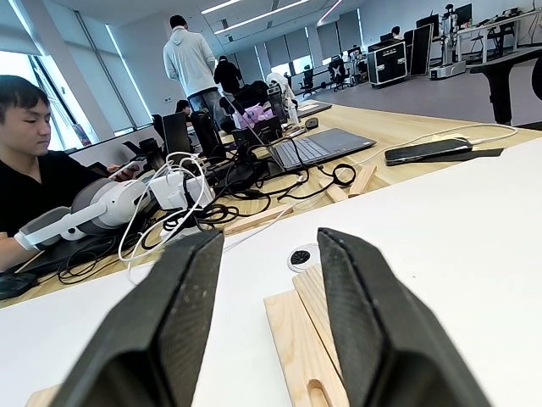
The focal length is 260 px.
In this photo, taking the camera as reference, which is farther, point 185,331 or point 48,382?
point 48,382

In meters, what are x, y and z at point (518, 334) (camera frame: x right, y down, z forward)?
(0.177, 0.083, 0.181)

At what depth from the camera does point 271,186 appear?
0.63 metres

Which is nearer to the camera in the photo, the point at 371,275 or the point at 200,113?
the point at 371,275

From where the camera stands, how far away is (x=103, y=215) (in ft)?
1.82

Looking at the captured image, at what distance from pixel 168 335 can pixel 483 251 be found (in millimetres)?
306

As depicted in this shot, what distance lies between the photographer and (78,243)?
1.961 ft

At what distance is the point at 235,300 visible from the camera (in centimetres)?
30.4

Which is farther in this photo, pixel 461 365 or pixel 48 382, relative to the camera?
pixel 48 382

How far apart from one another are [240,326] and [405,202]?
28.4cm

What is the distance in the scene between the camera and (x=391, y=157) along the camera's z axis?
1.734 feet

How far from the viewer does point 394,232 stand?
323mm

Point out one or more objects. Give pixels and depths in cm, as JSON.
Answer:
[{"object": "laptop", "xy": [318, 148], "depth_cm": 75.1}, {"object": "dark phone", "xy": [427, 152], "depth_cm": 50.0}]

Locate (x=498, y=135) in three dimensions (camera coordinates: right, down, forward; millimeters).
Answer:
(430, -158, 483)

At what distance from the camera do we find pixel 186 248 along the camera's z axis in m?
0.08

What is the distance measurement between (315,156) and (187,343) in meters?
0.66

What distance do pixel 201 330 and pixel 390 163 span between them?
1.758 feet

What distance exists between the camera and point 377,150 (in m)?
0.62
